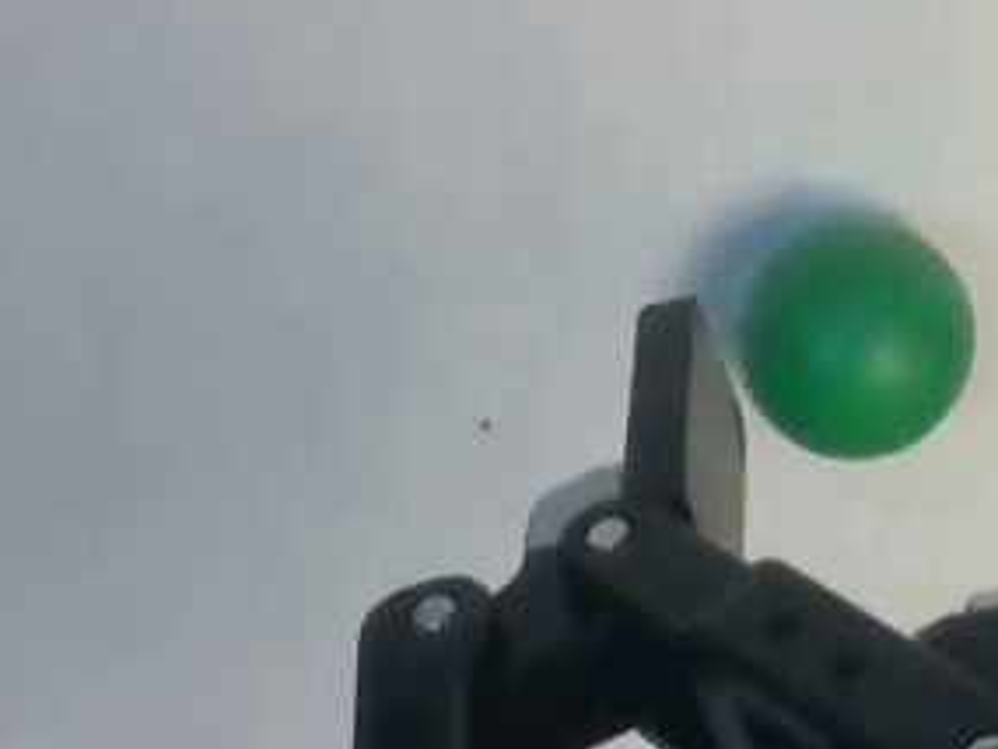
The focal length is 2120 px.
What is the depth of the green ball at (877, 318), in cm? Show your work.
Physical size ≈ 4.2 cm
Endpoints: (773, 423), (939, 257)
Size in the image = √((939 - 773)² + (423 - 257)²) = 235 px
Distance from the camera = focal length · physical size / size in the image = 2120 · 4.2 / 235 = 37.9 cm
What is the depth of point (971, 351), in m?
0.39
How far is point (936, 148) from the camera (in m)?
0.39
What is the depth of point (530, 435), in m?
0.43
